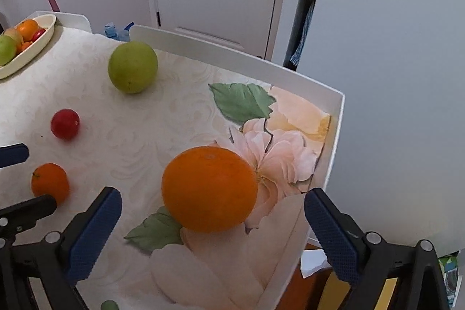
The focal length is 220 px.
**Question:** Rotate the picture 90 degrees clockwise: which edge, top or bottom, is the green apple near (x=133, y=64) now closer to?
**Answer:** top

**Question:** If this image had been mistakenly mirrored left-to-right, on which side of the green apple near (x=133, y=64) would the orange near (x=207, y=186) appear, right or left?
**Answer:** left

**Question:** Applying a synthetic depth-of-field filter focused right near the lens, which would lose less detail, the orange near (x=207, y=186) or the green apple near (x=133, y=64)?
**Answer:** the orange

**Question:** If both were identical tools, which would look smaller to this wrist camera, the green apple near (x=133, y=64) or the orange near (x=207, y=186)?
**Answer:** the green apple

